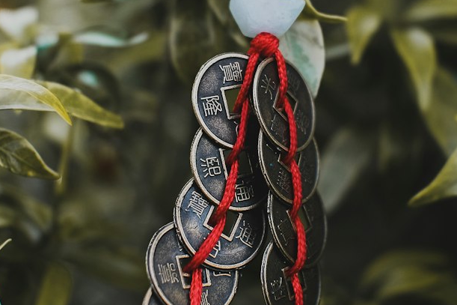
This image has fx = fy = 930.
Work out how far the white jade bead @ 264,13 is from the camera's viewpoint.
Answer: 26.2 cm.
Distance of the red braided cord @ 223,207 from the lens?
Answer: 24.8 cm.
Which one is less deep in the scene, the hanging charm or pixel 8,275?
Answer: The hanging charm.
